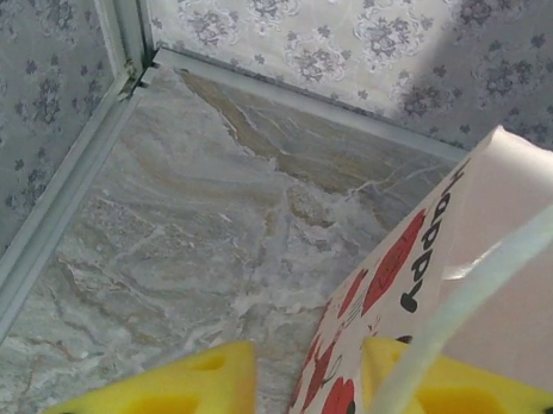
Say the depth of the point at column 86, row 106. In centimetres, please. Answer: 49.4 cm
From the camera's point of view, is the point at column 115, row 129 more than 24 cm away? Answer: yes
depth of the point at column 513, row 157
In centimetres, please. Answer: 17.0 cm
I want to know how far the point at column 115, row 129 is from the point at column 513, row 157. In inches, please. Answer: 15.5 in
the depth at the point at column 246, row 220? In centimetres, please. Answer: 43.0 cm
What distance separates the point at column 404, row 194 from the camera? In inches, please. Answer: 18.2 in
